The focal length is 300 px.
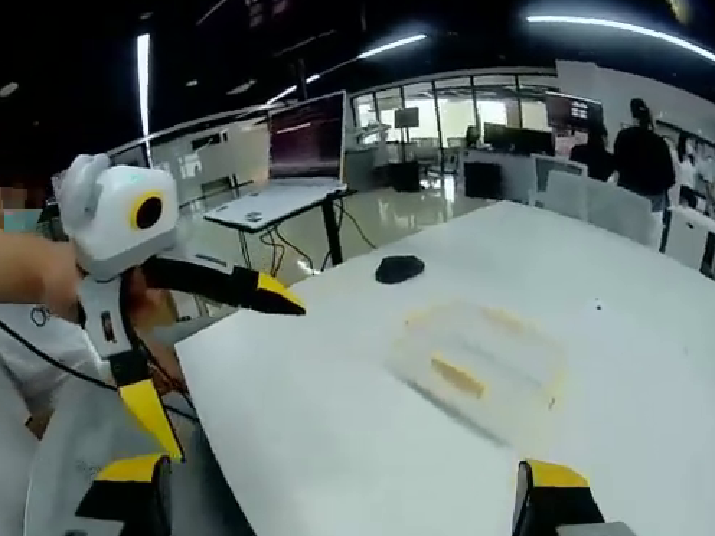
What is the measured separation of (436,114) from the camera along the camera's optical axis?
4.906 meters

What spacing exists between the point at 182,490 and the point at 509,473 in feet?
1.075

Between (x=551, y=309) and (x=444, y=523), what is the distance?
38.6 centimetres

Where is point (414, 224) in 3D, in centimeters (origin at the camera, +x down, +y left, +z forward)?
(-51.3, -65.2, 343.2)

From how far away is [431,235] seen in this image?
77.3 centimetres

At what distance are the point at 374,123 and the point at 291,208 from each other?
548.0 cm

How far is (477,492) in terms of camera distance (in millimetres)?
200

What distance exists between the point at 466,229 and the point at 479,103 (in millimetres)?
5094

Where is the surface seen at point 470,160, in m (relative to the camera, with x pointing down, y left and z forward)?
(-1.697, -1.736, 4.264)

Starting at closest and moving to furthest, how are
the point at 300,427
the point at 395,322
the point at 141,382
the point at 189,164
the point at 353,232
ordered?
the point at 141,382 < the point at 300,427 < the point at 395,322 < the point at 353,232 < the point at 189,164

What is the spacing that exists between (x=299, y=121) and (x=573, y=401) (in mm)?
869

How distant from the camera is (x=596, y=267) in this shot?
21.52 inches

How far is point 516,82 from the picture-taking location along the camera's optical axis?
411.2cm

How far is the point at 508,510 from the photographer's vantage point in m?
0.175

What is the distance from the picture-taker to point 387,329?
440mm

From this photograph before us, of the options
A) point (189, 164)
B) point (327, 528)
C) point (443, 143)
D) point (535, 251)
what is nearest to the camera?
point (327, 528)

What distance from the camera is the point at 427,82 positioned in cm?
477.8

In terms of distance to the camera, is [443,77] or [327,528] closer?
[327,528]

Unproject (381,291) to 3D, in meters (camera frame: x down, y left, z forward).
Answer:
(0.042, -0.042, 0.541)

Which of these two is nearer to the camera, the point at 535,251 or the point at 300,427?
the point at 300,427

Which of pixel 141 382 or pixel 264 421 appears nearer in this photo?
pixel 141 382

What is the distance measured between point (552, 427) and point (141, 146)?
6272mm

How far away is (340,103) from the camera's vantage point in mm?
654
